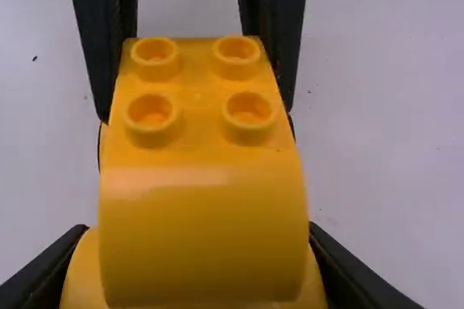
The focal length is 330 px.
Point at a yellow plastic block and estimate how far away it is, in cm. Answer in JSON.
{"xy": [205, 223], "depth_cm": 5.3}
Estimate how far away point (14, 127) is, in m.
0.136
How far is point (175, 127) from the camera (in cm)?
5.8
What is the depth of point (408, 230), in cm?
10.9
